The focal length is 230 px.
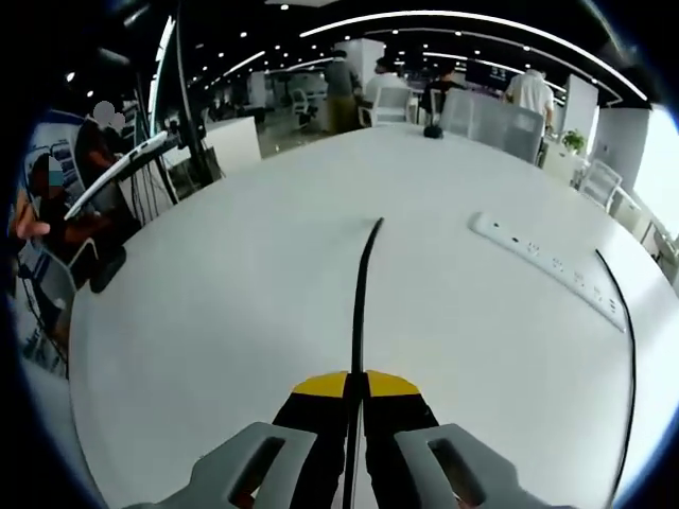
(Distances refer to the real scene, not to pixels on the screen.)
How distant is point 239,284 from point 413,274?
16.3 centimetres

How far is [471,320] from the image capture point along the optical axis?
0.16 metres

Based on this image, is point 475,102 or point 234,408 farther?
point 475,102

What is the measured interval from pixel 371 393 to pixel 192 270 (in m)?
0.23

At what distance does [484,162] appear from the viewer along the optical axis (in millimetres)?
451

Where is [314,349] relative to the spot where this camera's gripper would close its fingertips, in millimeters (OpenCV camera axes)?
(-29, -1, 25)

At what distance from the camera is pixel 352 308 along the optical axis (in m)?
0.17

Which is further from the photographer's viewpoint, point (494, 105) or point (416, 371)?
point (494, 105)

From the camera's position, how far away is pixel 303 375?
0.447 ft

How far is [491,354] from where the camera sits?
0.14m

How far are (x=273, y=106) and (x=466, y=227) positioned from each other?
5162 millimetres

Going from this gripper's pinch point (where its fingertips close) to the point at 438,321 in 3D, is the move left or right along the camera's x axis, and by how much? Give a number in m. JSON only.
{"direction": "right", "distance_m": 0.066}

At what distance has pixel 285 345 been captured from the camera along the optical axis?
15.2cm

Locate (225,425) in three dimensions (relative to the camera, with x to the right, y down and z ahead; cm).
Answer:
(-8.3, 10.9, 10.5)

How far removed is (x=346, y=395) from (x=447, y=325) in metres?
0.11

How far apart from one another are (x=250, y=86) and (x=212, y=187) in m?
4.91

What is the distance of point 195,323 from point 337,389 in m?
0.15

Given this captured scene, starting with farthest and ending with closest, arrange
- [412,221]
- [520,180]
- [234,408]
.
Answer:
[520,180]
[412,221]
[234,408]

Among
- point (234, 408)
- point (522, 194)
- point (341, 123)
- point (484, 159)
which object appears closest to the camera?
point (234, 408)

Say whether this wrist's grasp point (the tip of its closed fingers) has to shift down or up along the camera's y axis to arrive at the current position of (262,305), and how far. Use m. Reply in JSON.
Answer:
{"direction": "up", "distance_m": 0.027}

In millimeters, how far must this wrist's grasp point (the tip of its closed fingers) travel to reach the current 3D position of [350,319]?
46

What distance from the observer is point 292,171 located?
0.39m

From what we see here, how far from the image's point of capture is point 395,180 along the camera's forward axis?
13.45 inches

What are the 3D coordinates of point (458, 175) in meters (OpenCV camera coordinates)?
(0.209, -0.170, 0.370)

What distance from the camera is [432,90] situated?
1.61m

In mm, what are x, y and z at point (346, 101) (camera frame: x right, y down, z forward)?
(-40, -2165, 2412)

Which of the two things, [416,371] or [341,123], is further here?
[341,123]
